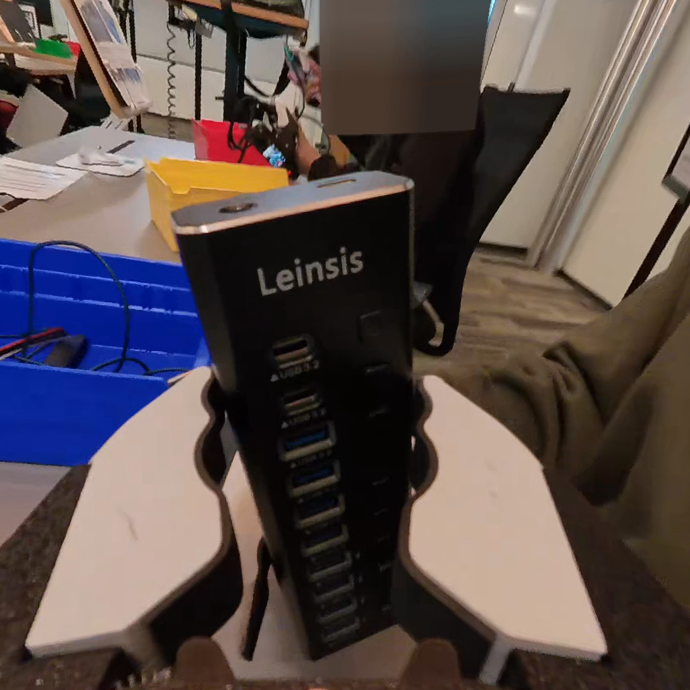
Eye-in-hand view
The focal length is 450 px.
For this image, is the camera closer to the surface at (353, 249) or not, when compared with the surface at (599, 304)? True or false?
True

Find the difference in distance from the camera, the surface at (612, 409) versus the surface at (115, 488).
Approximately 0.291 m

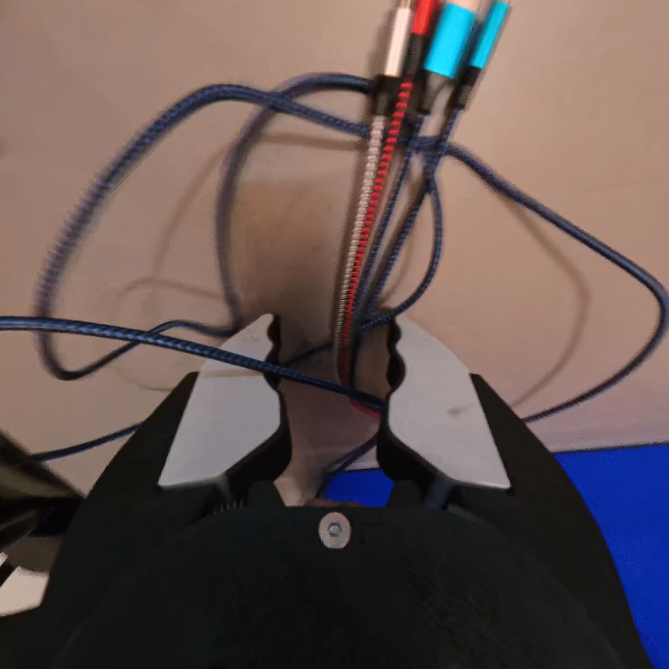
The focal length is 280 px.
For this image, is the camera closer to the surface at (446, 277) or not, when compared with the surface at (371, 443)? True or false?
True

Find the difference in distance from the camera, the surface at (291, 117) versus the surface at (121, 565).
Approximately 0.056 m

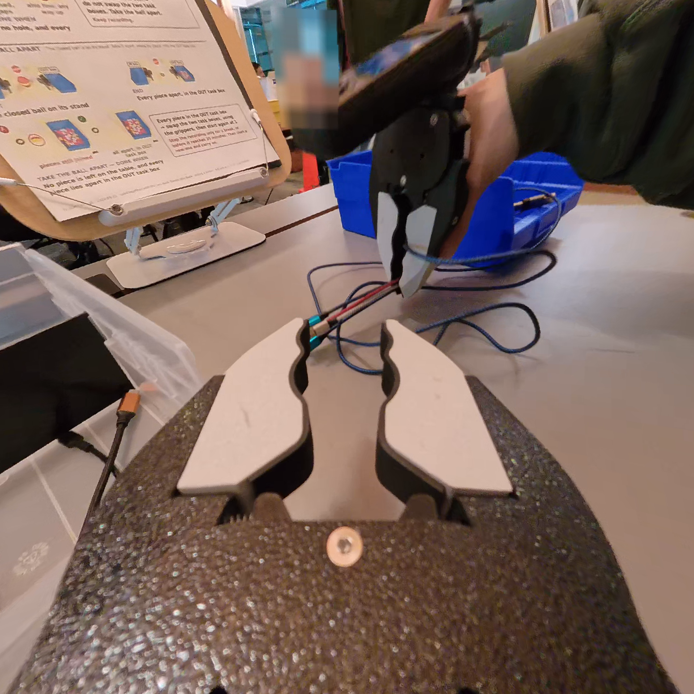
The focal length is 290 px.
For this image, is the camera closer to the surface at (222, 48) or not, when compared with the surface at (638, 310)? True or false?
False

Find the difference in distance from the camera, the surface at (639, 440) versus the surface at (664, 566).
Approximately 0.046 m

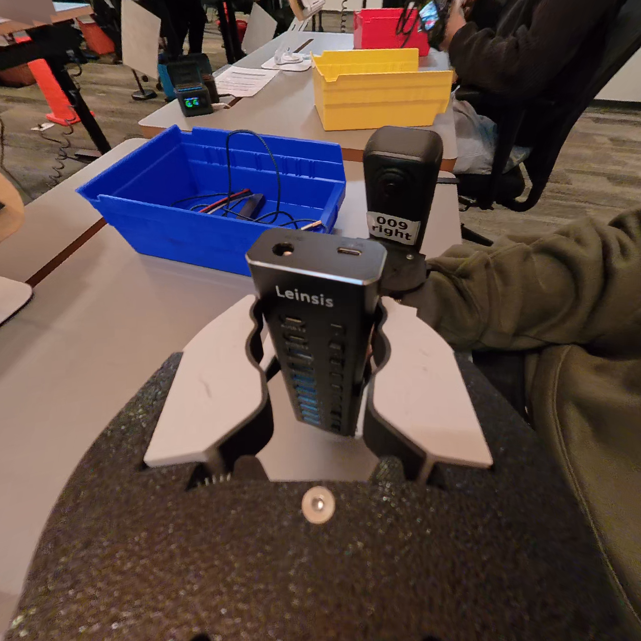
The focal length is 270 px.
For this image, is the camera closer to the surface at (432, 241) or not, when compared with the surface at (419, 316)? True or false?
False

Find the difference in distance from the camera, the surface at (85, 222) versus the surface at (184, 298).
Approximately 0.097 m

